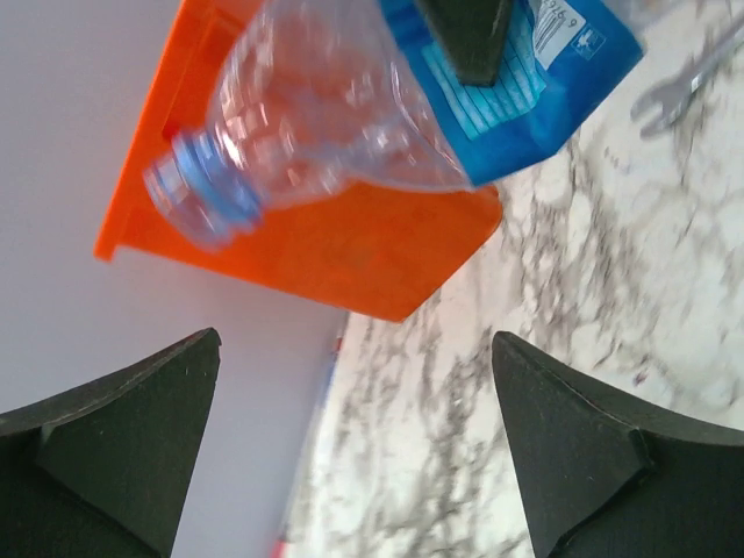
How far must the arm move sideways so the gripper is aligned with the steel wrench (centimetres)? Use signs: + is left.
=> -28.1
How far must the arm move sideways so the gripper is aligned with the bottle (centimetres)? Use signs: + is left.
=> +1.3
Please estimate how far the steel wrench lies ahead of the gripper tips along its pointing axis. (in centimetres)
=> 32.0
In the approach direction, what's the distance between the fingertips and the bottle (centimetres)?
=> 7.0
